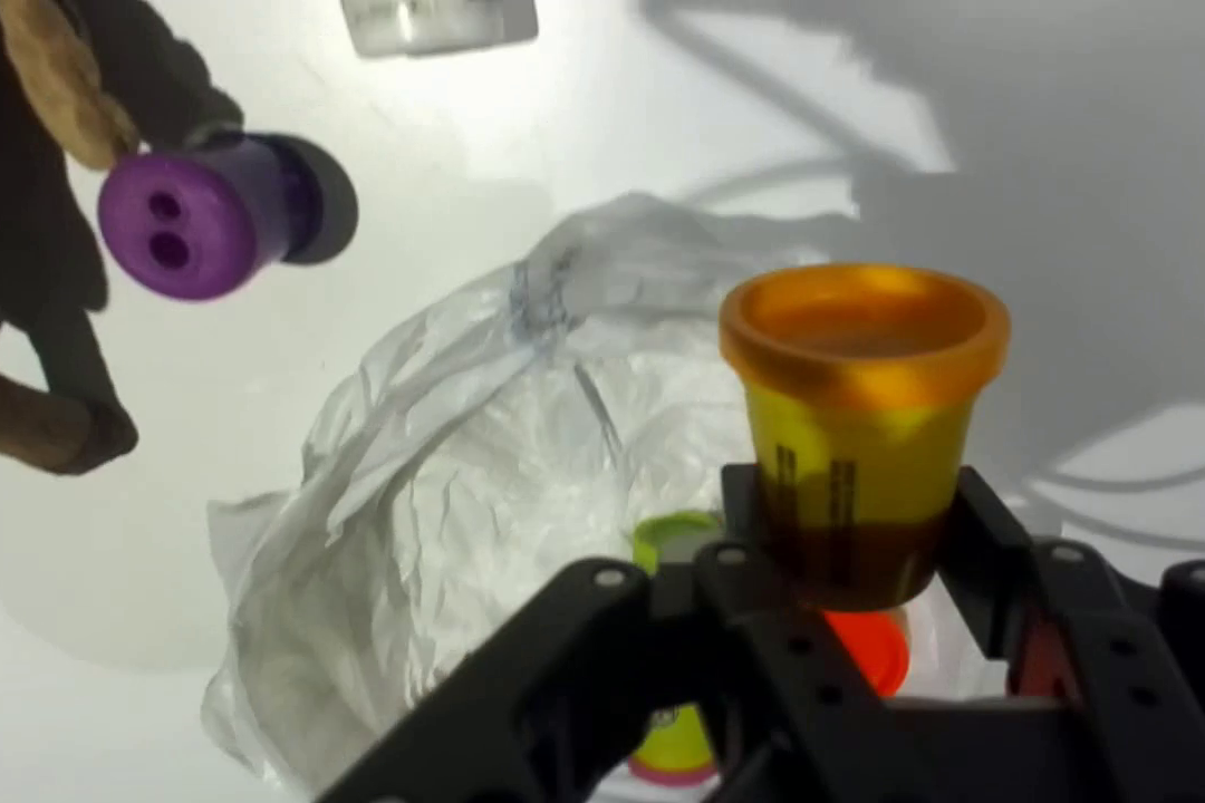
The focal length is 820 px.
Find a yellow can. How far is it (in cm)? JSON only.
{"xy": [867, 436], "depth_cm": 13.2}
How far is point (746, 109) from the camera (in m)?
0.288
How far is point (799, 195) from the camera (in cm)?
30.0
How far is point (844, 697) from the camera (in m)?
0.089
